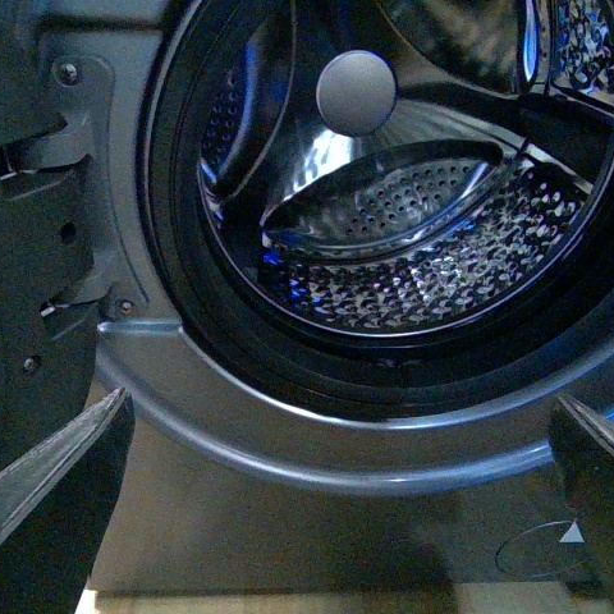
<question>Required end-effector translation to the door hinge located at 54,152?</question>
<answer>Left by 13.3 cm, up by 0.7 cm and forward by 19.5 cm</answer>
